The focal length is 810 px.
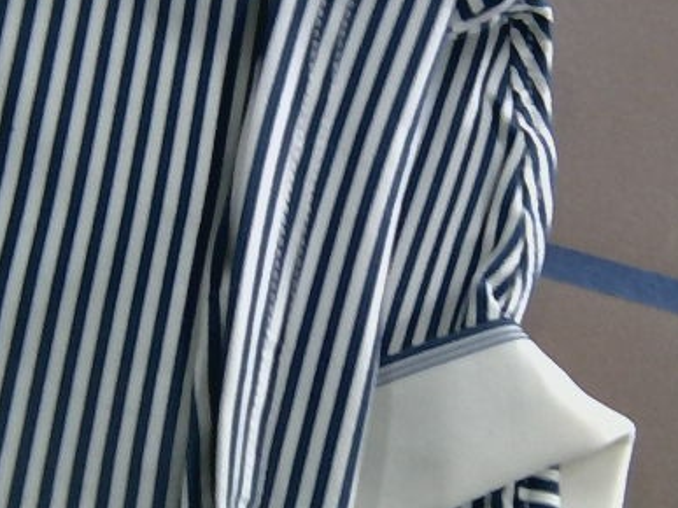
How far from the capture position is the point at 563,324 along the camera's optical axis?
224mm

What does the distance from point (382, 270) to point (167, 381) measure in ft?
0.187

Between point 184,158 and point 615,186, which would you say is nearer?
point 184,158

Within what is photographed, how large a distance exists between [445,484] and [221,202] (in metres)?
0.086

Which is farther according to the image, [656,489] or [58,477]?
[656,489]

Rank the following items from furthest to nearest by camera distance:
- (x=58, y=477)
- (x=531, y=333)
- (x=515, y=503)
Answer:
1. (x=531, y=333)
2. (x=515, y=503)
3. (x=58, y=477)

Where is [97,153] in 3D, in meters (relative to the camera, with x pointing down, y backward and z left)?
(-0.024, -0.190, 0.057)

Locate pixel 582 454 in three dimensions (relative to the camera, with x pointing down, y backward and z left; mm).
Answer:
(50, -200, -60)

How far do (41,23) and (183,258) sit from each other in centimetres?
6.4

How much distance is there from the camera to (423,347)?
0.652ft

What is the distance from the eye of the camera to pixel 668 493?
22.5 centimetres

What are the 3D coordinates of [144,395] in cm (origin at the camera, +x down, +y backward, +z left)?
(3.2, -18.3, 4.5)

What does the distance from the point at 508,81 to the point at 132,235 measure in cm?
10.6

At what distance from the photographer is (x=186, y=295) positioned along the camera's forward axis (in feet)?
0.619

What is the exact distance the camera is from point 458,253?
0.683 ft

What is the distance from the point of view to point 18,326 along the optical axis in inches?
7.04

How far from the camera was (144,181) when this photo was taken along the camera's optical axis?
7.52 inches

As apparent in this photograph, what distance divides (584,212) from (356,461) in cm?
10.0

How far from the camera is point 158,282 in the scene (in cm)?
18.8

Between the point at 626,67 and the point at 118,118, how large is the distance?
0.488 feet

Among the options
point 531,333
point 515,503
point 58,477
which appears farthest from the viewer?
point 531,333

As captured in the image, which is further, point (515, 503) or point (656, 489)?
point (656, 489)

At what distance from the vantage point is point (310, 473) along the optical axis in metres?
0.183
